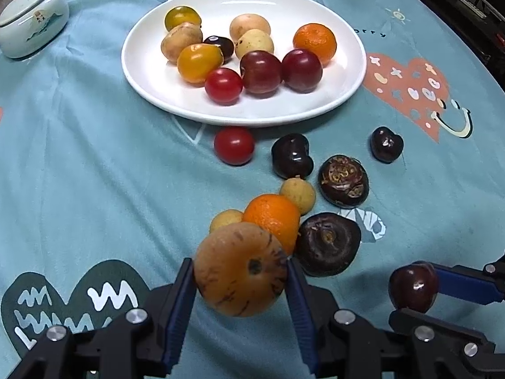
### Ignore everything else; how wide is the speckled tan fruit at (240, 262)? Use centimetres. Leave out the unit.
3.7

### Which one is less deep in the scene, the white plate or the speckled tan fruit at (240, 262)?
speckled tan fruit

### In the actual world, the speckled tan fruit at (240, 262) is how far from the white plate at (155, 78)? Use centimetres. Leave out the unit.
21.7

